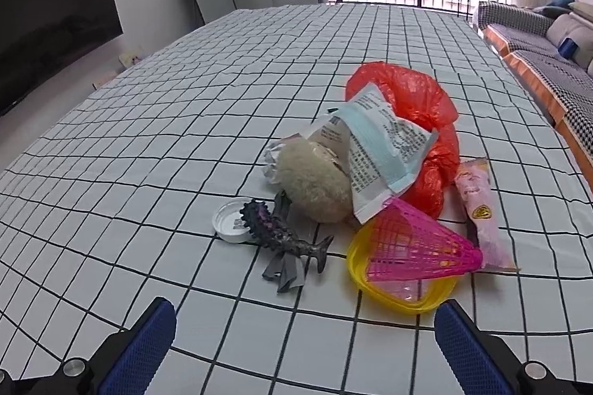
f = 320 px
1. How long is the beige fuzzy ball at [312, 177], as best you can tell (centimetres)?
6.4
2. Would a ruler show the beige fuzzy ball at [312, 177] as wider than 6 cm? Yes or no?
no
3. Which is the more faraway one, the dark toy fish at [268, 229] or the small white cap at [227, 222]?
small white cap
